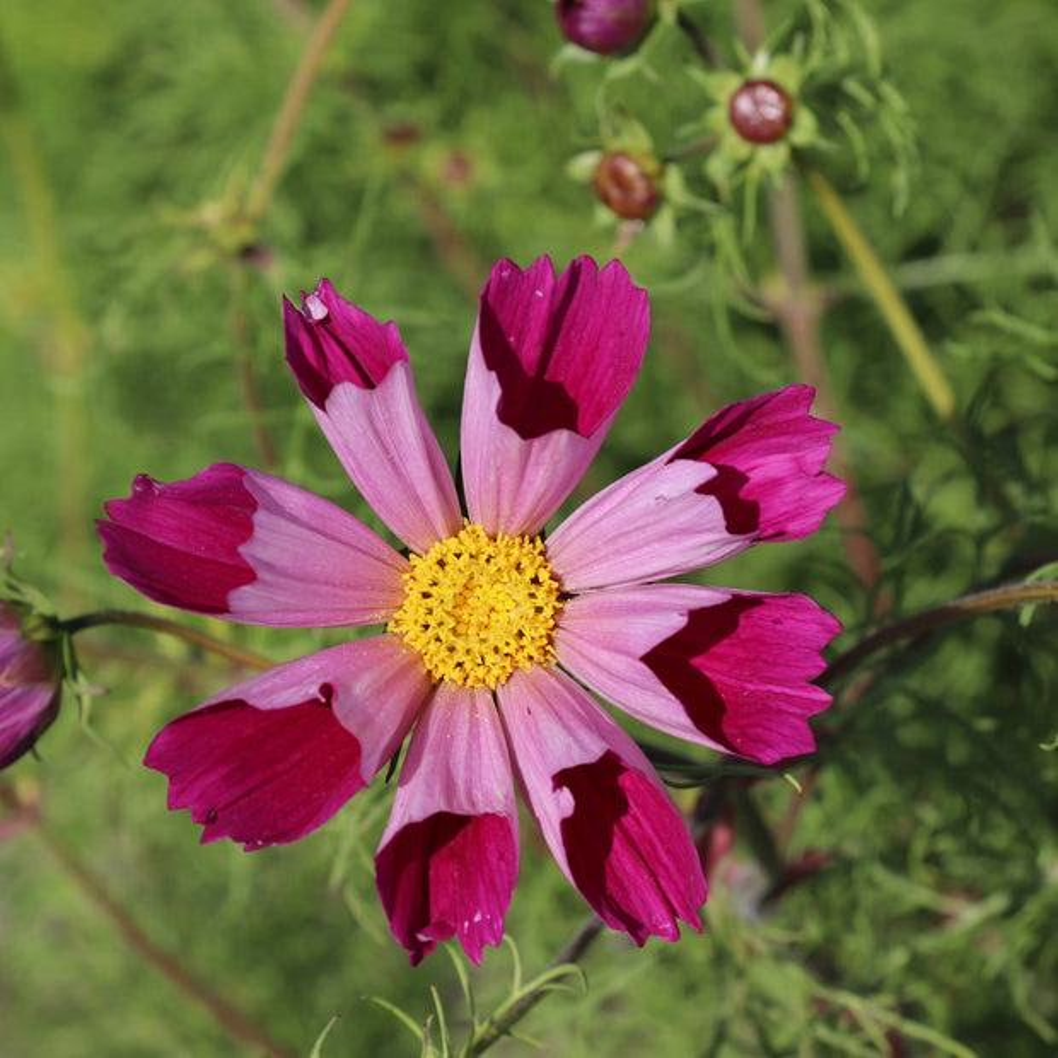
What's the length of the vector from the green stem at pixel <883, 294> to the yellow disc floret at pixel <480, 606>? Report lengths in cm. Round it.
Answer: 9
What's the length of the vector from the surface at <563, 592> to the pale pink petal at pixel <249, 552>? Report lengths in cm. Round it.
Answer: 3
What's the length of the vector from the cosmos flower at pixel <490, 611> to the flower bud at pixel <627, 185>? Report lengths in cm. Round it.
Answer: 6
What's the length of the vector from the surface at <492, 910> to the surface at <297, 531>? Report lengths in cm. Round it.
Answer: 4
